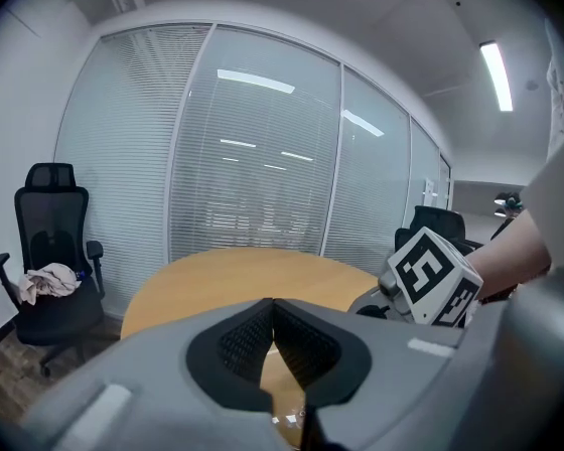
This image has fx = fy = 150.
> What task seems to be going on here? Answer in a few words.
Using hand-held grippers at a table
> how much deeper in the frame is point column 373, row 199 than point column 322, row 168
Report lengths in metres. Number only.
0.223
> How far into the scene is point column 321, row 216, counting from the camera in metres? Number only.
1.152
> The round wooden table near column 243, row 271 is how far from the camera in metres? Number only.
0.599
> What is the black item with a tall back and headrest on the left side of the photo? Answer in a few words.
An office chair
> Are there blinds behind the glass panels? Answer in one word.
Yes
